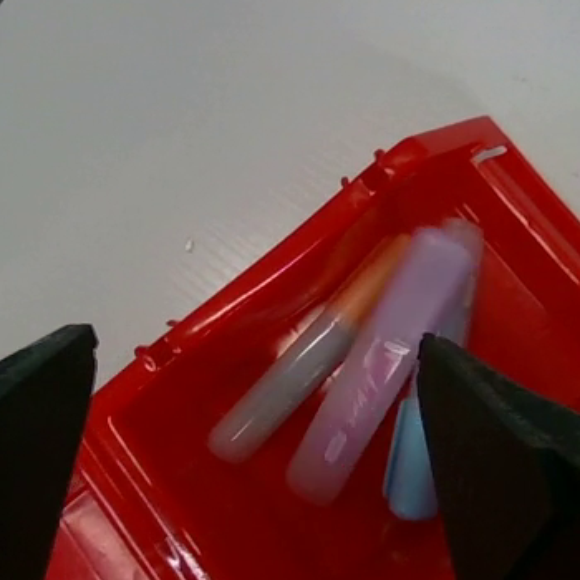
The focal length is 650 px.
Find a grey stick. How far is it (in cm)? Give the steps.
Position in the image: (295, 368)
Edges: (220, 456), (405, 255)
Size in the image = √((405 - 220)² + (456 - 255)²) = 273 px
True size ≈ 10.7 cm
Depth = focal length · true size / size in the image = 650 · 10.7 / 273 = 25.5 cm
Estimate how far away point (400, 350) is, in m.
0.24
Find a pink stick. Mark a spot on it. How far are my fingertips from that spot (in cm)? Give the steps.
Where the fingertips would meet: pixel (251, 347), depth ≈ 14.9 cm
Pink stick: pixel (386, 360), depth ≈ 24.2 cm
Forward = object depth - fingertip depth = 24.2 - 14.9 = 9.3 cm
Right of the fingertips ≈ 4.6 cm
Down from the fingertips ≈ 1.5 cm
Total distance = √(forward² + right² + down²) = √(9.3² + 4.6² + 1.5²) = 10.5 cm
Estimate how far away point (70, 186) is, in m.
0.31
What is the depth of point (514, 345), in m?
0.26
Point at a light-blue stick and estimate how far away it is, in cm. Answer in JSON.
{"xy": [411, 468], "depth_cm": 24.5}
